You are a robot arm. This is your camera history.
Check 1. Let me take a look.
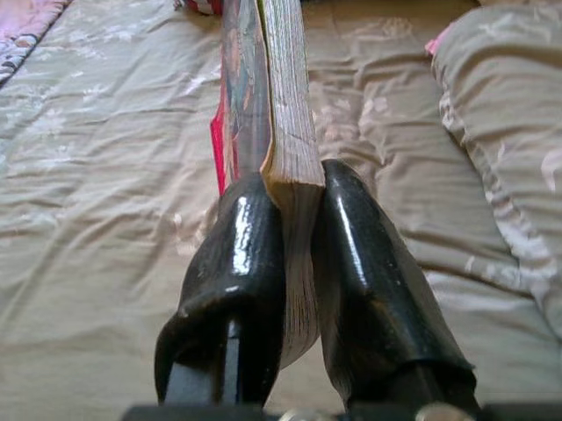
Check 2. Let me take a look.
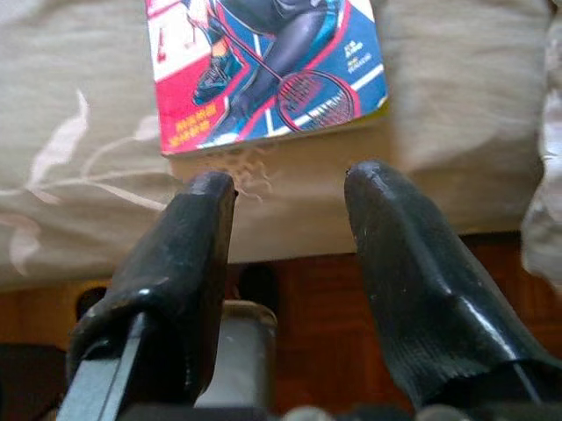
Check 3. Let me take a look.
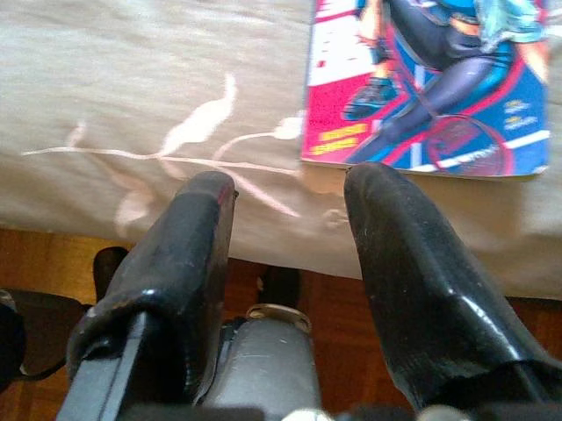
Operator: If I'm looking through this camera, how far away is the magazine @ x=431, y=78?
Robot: ~8.6 inches.
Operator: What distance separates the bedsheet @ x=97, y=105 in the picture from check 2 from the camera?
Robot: ~9.1 inches.
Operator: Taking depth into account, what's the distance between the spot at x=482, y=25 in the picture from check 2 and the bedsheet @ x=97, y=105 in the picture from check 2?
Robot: ~10.3 inches.
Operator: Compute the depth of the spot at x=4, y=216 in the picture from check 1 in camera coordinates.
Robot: ~18.2 inches.
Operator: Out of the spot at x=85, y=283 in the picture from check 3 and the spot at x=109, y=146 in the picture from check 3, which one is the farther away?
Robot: The spot at x=85, y=283 in the picture from check 3.
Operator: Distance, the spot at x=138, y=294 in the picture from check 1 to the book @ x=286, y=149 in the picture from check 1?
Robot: ~13.7 inches.
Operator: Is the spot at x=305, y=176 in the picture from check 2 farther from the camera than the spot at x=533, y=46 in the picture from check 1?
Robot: Nope.
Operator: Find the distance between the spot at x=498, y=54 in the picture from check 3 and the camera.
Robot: ~8.5 inches.
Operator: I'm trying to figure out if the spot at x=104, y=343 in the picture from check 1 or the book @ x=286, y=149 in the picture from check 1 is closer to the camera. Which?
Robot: The book @ x=286, y=149 in the picture from check 1.
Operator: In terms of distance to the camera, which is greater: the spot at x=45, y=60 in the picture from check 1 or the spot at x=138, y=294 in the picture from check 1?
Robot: The spot at x=45, y=60 in the picture from check 1.
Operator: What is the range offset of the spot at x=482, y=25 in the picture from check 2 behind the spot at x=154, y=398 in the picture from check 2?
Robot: ~6.5 inches.
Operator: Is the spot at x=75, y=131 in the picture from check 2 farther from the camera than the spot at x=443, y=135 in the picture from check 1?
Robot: Nope.
